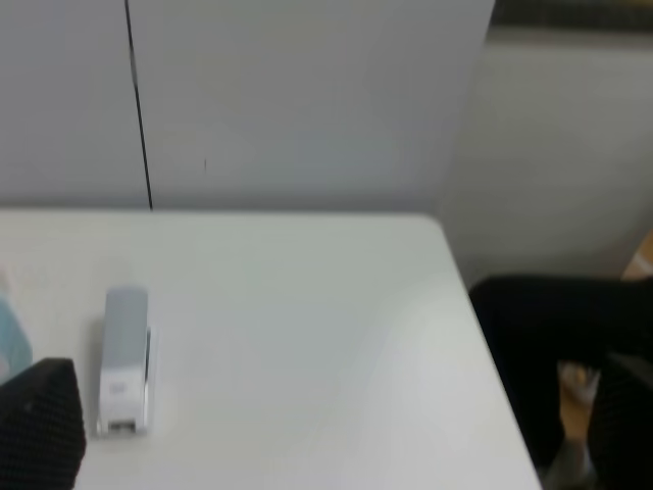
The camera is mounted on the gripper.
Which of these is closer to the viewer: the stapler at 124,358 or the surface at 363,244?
stapler at 124,358

